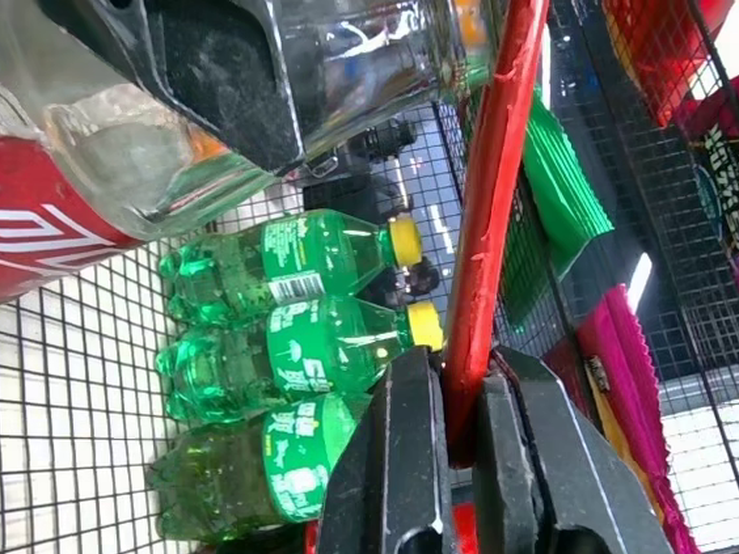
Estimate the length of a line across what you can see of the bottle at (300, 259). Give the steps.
Real size ≈ 16.5 cm
Edges: (174, 287), (418, 234)
Size in pixels = √((418 − 174)² + (287 − 234)²) = 250 px
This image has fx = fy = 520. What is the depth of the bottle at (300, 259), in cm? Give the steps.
Distance from the camera = focal length × real size ÷ size in pixels = 520 × 16.5 ÷ 250 = 34.3 cm
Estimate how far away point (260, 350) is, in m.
0.298
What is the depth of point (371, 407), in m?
0.076
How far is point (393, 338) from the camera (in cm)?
30.8
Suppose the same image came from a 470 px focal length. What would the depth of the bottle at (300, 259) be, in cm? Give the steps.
Distance from the camera = focal length × real size ÷ size in pixels = 470 × 16.5 ÷ 250 = 31.0 cm
